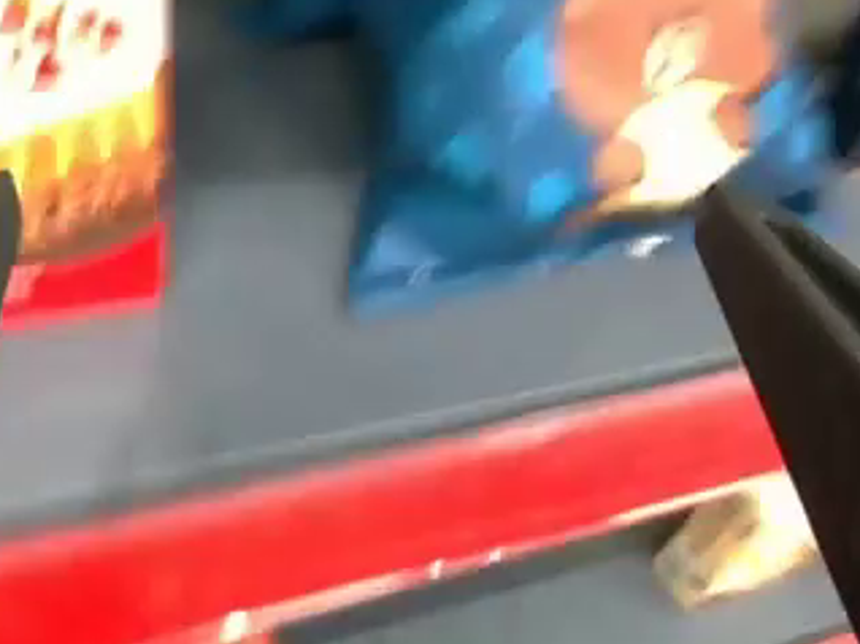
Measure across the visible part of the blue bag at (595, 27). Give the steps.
Real span ≈ 14.2 cm
Edges: (363, 27), (782, 27)
Span in the image = 782 - 363 = 419 px
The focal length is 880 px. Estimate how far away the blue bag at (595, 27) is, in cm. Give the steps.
Depth = focal length × real span / span in the image = 880 × 14.2 / 419 = 29.8 cm
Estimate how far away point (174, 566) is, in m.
0.24
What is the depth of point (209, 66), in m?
0.41
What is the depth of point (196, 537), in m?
0.24
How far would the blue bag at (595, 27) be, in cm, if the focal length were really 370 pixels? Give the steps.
Depth = focal length × real span / span in the image = 370 × 14.2 / 419 = 12.5 cm
